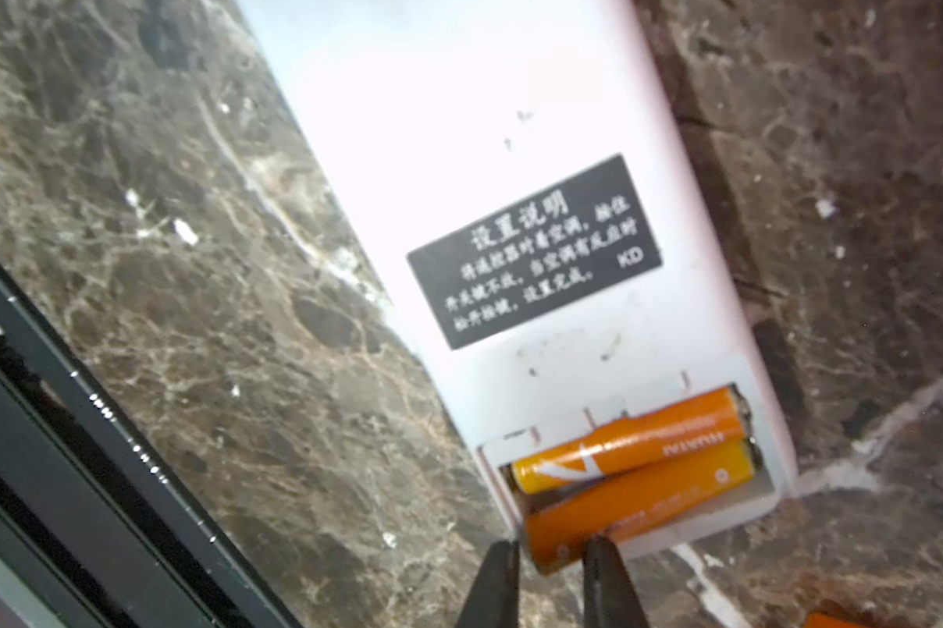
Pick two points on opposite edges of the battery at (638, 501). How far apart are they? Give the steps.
Real span ~ 1.1 cm
Edges: (625, 472), (651, 531)
Apparent span = sqrt((651 - 625)**2 + (531 - 472)**2) = 64 px
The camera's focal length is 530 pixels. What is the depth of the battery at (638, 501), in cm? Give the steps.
Depth = focal length * real span / apparent span = 530 * 1.1 / 64 = 9.1 cm
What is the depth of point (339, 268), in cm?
10.5
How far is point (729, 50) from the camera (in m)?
0.087
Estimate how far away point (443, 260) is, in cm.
8.3
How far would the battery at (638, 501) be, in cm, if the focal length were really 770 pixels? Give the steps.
Depth = focal length * real span / apparent span = 770 * 1.1 / 64 = 13.2 cm
